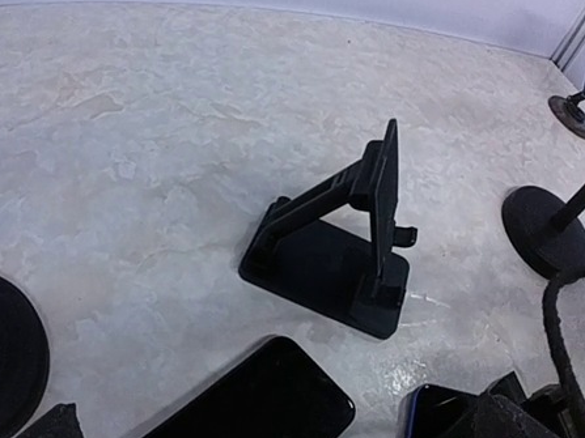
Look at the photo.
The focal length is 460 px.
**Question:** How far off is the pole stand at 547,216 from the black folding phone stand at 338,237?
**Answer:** Just about 23.7 cm.

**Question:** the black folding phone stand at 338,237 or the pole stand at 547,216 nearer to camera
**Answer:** The black folding phone stand, I think.

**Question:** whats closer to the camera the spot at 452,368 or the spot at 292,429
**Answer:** The spot at 292,429 is nearer the lens.

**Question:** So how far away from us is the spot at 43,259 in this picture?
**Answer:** I'd say 26.8 cm.

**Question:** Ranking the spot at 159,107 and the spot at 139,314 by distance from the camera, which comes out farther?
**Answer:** The spot at 159,107, it's more distant.

